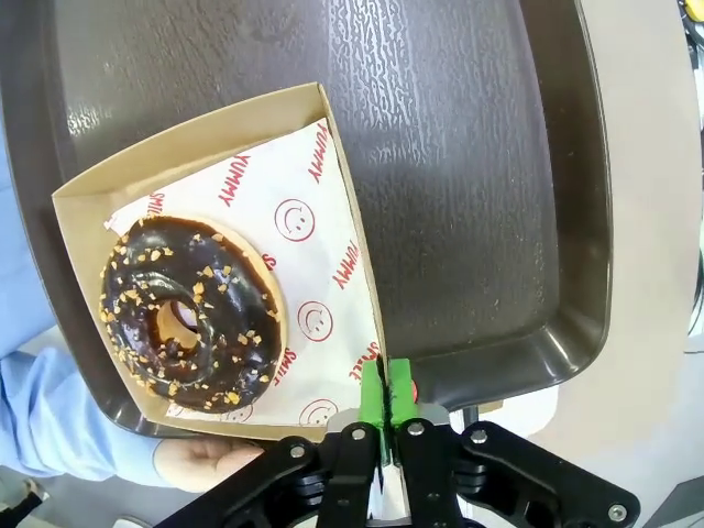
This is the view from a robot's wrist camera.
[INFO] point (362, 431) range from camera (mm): 105
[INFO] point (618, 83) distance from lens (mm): 337
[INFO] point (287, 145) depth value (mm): 167
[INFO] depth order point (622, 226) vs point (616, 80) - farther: point (622, 226)
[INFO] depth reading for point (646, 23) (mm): 305
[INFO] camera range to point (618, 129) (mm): 357
